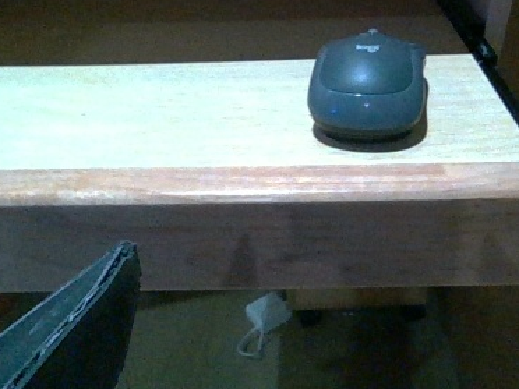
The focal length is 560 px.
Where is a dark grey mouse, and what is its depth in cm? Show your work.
Position in the image: (367, 87)
Opposite edges: (309, 85), (427, 85)
Span in the image = 427 - 309 = 118 px
Actual span ≈ 5.7 cm
Distance = focal length · actual span / span in the image = 560 · 5.7 / 118 = 27.1 cm
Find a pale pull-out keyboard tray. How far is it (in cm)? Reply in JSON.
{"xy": [80, 112], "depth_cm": 30.1}
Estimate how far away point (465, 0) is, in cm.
40.0
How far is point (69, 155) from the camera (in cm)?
26.5
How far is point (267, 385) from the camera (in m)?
0.953
